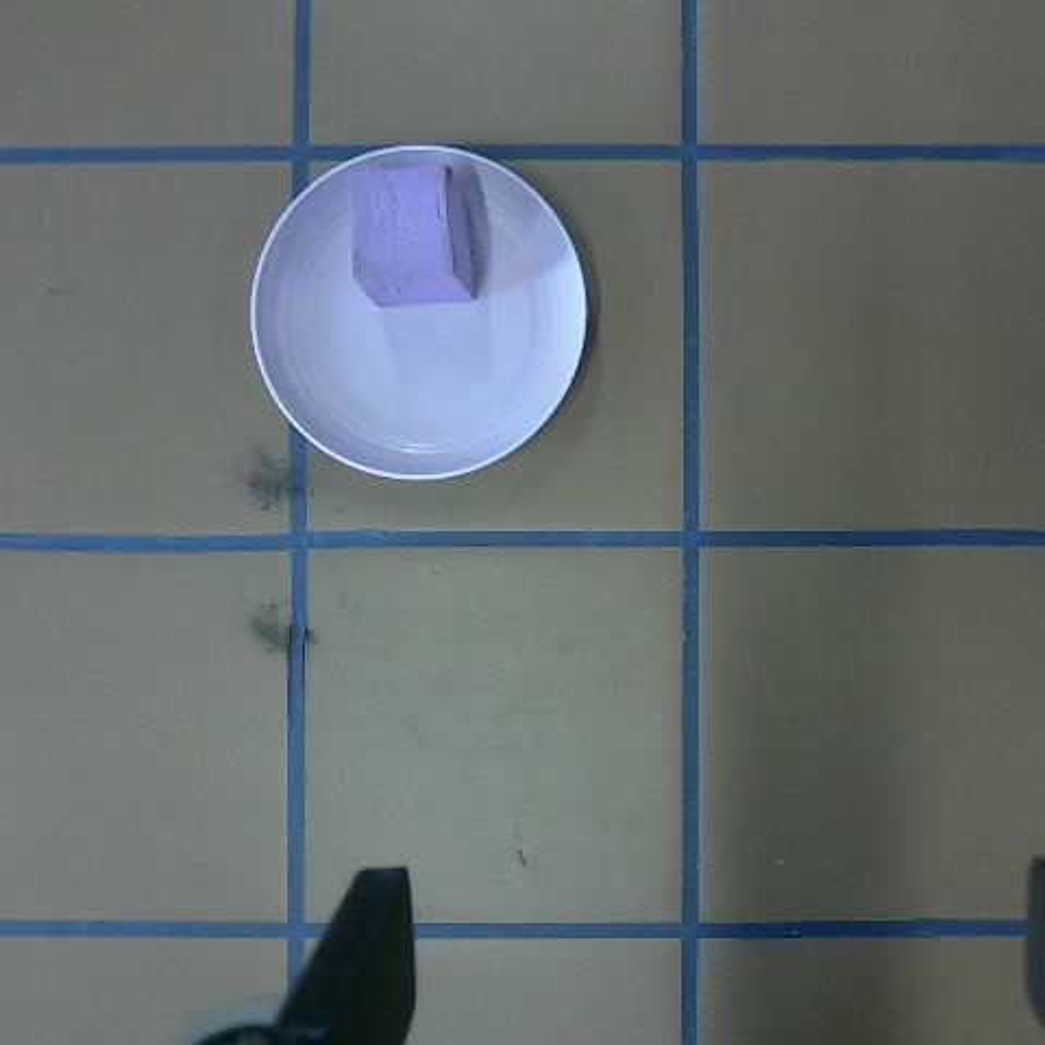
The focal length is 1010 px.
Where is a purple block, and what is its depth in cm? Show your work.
Position in the image: (412, 229)
Edge pixels: (408, 166), (416, 303)
Span in the image = √((416 − 408)² + (303 − 166)²) = 137 px
Real span ≈ 7.5 cm
Distance = focal length × real span ÷ span in the image = 1010 × 7.5 ÷ 137 = 55.3 cm
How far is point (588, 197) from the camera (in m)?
0.623
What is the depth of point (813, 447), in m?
0.620
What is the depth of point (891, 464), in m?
0.619
